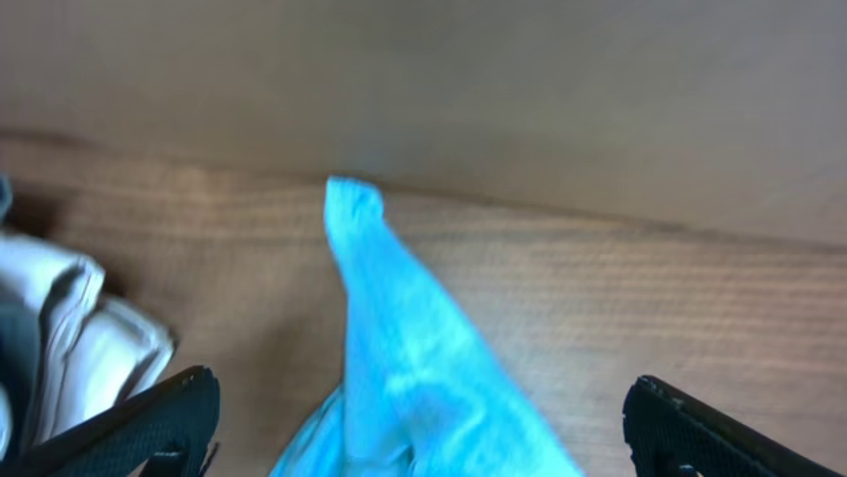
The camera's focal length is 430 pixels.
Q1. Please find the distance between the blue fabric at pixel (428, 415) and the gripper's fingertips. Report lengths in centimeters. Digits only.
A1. 13.5

